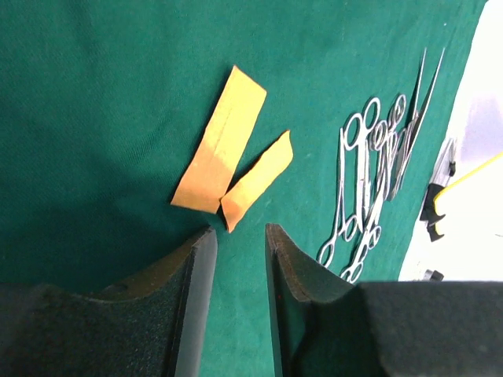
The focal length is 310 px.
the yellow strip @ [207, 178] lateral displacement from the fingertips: left by 13 mm
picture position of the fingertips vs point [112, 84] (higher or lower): lower
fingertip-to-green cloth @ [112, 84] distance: 85 mm
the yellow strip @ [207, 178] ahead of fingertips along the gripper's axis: 8 mm
